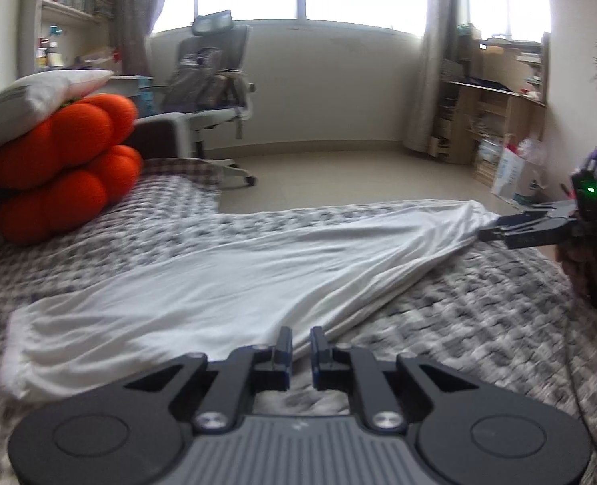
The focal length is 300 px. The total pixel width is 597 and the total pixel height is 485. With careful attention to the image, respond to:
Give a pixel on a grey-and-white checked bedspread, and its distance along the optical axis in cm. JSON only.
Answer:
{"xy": [482, 312], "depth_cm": 24.3}

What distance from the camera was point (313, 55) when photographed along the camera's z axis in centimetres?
195.1

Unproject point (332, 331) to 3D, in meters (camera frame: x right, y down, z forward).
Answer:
(0.027, 0.071, 0.231)

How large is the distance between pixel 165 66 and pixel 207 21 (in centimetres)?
50.3

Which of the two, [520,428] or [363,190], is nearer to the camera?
[520,428]

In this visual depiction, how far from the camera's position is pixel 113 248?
1.202 ft

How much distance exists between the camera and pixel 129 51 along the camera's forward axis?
4.859 feet

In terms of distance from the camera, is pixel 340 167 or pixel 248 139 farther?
pixel 248 139

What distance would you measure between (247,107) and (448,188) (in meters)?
1.30

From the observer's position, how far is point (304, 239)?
0.35 meters

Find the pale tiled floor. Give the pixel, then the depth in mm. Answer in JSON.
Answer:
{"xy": [342, 177], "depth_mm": 1804}

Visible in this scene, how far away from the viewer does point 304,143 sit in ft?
7.43

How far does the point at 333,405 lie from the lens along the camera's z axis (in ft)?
0.59

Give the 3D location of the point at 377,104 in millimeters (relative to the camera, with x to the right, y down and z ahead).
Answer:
(649, -1149, 2223)

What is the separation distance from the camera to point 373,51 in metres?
2.00

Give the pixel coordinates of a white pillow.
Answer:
(35, 94)

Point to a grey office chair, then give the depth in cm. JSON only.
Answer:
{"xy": [213, 118], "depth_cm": 132.7}

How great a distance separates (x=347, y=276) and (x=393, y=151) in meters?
2.37

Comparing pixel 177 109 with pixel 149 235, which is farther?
pixel 177 109

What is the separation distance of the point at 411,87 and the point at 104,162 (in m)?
2.45

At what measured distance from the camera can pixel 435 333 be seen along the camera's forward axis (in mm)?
230
